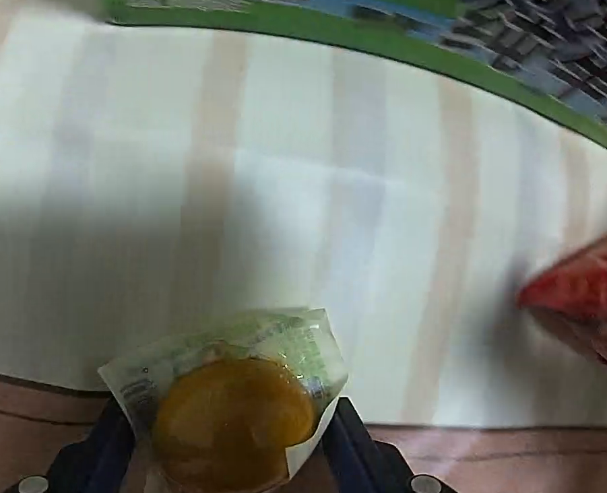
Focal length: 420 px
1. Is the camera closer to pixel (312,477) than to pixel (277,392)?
No.
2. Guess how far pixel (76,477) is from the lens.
Approximately 6.6 centimeters.
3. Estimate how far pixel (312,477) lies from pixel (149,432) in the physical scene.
Approximately 6.1 centimeters.
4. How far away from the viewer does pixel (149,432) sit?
Approximately 9.8 centimeters.
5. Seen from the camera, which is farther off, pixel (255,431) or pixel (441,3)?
Pixel (441,3).
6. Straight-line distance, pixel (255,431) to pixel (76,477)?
Approximately 4.5 centimeters.
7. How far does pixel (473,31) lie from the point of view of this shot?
Approximately 13.3 centimeters.
